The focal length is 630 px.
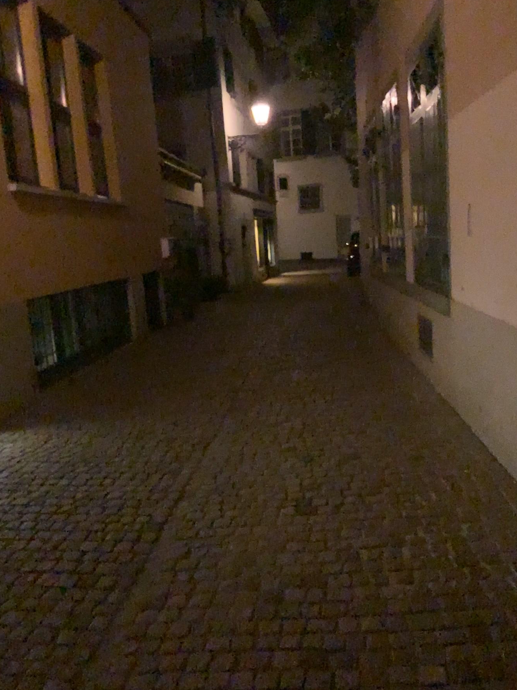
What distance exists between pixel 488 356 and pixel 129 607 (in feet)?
8.13

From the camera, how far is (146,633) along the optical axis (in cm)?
250

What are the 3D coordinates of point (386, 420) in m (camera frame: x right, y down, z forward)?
(0.98, 0.58, 4.81)

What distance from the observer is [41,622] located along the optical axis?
2640 mm

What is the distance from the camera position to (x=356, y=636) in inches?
91.8

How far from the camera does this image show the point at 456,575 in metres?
2.65

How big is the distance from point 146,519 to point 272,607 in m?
1.15

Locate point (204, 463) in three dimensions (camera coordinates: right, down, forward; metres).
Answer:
(-0.36, 0.81, 4.29)

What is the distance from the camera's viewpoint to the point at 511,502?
325 centimetres

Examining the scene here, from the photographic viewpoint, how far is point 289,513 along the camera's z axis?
11.2 feet

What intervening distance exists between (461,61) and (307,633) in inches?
135

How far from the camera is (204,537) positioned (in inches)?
128

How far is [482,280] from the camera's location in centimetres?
372

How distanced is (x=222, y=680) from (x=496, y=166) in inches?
109

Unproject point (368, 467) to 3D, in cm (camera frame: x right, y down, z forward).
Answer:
(69, 76, 394)

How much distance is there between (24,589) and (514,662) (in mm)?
2077

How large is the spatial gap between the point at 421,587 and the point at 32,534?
6.72ft

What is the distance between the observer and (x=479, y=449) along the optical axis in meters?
4.03
